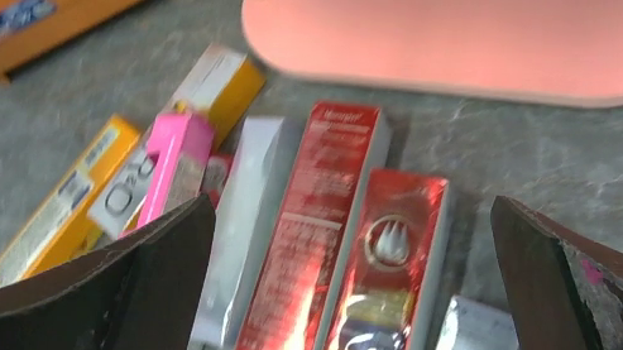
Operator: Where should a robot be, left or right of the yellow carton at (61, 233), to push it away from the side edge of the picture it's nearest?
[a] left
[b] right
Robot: [a] left
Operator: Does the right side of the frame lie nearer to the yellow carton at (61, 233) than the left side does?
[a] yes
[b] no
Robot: [b] no
